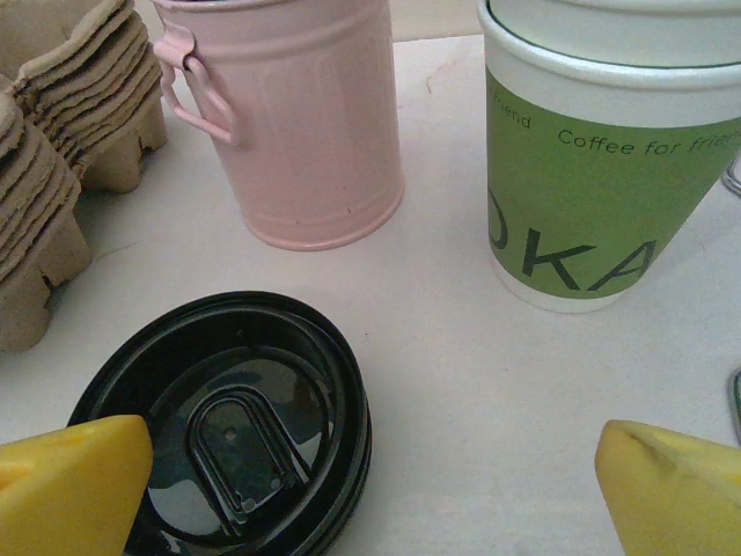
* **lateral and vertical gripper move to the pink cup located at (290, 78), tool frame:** left: 30 millimeters / up: 63 millimeters
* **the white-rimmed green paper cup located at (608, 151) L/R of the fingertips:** right
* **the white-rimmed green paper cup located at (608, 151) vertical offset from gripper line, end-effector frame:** up: 49 millimeters
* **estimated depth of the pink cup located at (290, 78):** 159 millimeters
